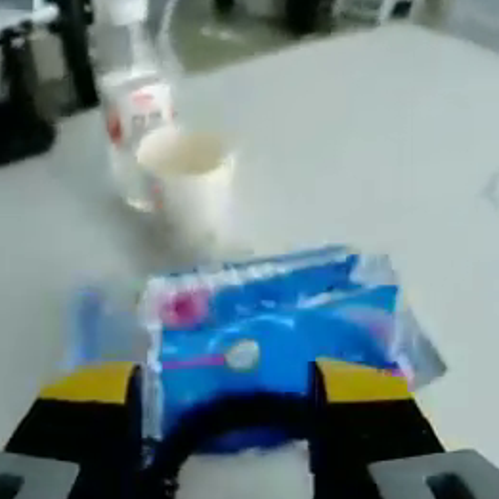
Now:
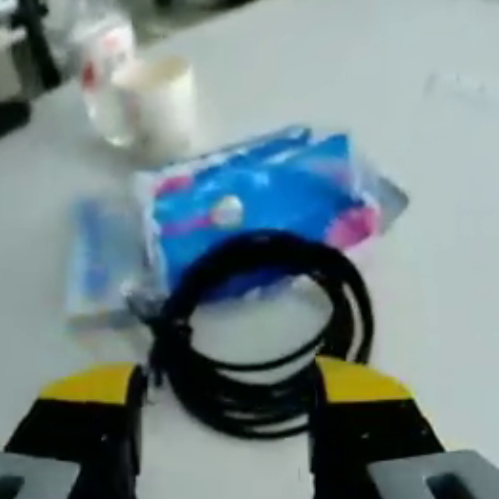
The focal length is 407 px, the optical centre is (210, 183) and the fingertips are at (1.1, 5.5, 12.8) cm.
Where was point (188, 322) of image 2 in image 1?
[175, 479]
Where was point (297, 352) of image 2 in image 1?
out of view
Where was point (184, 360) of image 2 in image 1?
out of view
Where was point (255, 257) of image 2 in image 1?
[259, 415]
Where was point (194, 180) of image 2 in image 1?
[211, 305]
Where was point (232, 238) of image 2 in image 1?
[240, 392]
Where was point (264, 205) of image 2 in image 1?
[286, 351]
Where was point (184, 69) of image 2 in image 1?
[219, 160]
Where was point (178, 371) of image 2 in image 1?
out of view
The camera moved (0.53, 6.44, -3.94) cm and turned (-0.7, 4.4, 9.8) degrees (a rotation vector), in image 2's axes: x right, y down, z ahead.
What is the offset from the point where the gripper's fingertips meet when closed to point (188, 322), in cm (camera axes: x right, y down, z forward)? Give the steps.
In image 1: (175, 479)
Lens distortion: too large to triangulate
Depth by eye ≈ 18.4 cm
Right of the camera ≈ -1.1 cm
Down from the camera ≈ 6.6 cm
From the fingertips = (right, down, depth) − fingertips = (-1.1, 6.6, 18.4) − (1.1, 5.5, 12.8) = (-2.2, 1.1, 5.6) cm
Between the fingers? no
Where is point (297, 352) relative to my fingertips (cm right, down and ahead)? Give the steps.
In image 1: out of view, so can't triangulate
Depth by eye ≈ 16.5 cm
Right of the camera ≈ 3.8 cm
Down from the camera ≈ 7.5 cm
From the fingertips = (right, down, depth) − fingertips = (3.8, 7.5, 16.5) − (1.1, 5.5, 12.8) = (2.7, 2.0, 3.7) cm
Between the fingers? no
